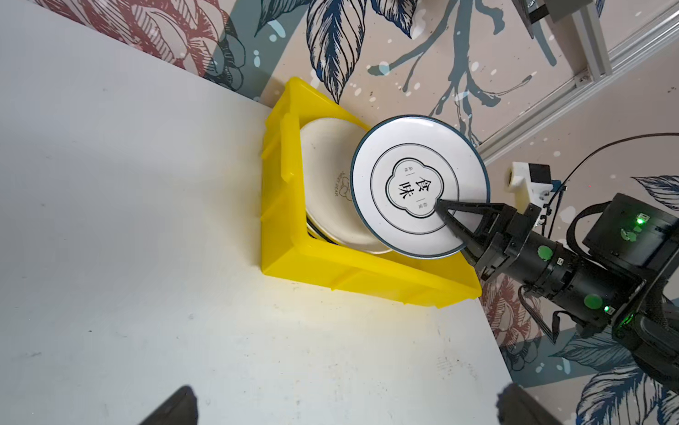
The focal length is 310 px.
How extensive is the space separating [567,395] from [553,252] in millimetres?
486

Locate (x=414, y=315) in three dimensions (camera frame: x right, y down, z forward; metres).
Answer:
(0.128, 0.163, 0.516)

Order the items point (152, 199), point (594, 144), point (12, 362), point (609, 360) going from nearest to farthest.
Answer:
point (12, 362)
point (152, 199)
point (609, 360)
point (594, 144)

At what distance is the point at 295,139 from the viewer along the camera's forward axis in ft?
1.16

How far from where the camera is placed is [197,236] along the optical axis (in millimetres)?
327

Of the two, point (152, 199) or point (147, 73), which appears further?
point (147, 73)

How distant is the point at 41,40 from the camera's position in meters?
0.32

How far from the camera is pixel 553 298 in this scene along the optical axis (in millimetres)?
324

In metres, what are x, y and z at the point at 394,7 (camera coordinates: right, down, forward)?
(0.082, -0.282, 0.465)

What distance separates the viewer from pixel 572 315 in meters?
0.33

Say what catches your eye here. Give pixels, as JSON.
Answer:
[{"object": "yellow plastic bin", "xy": [337, 269]}]

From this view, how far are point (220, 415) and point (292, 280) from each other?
0.15m

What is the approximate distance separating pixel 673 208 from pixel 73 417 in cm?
84.9

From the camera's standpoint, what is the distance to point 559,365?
63.0 cm

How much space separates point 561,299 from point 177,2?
1.778ft

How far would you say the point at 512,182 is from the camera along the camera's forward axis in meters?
0.39

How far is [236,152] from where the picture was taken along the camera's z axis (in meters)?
0.42

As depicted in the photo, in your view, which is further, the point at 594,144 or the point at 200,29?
the point at 594,144
